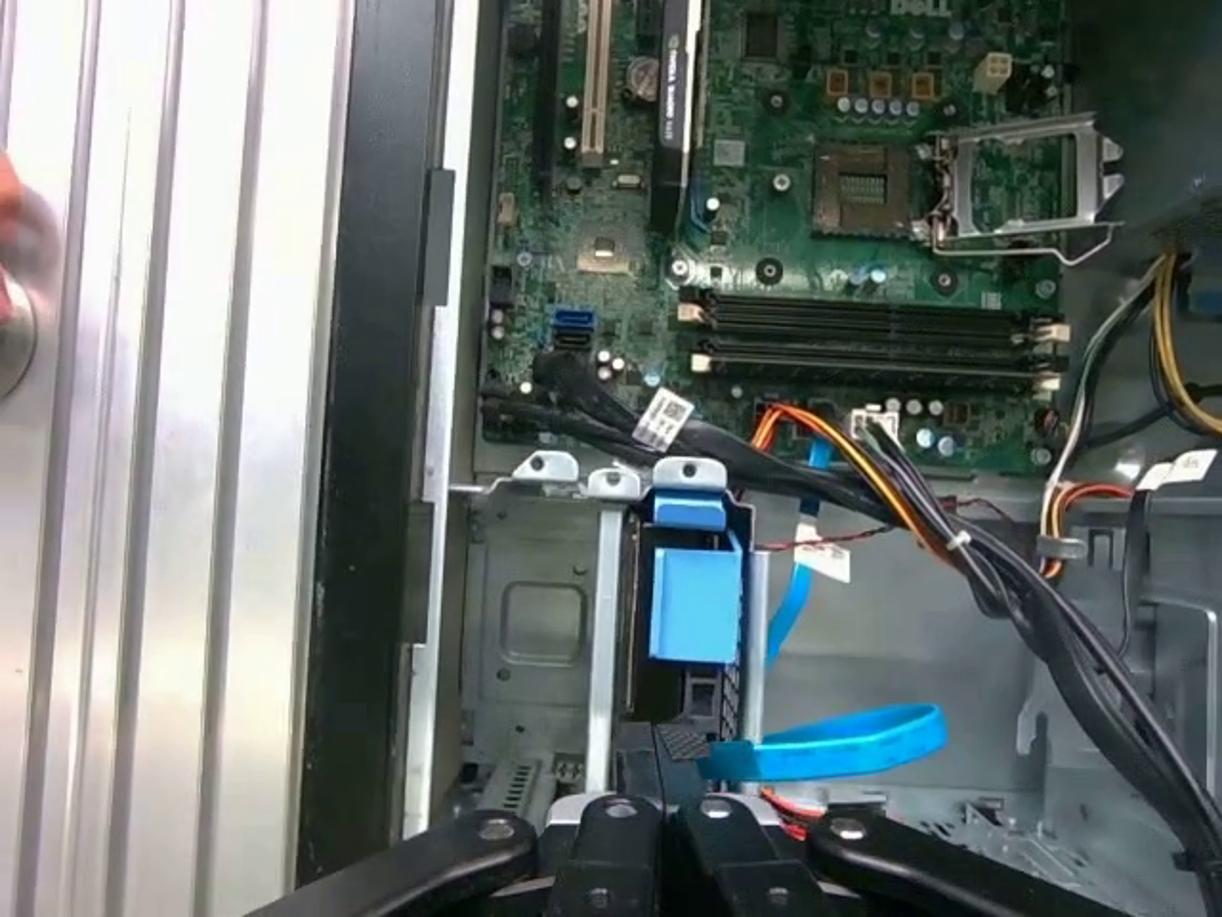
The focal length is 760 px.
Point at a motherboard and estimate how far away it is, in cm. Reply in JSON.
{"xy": [760, 201], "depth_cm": 32.5}
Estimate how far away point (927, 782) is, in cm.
33.1
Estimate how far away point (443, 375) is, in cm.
17.2
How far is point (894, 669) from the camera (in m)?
0.334
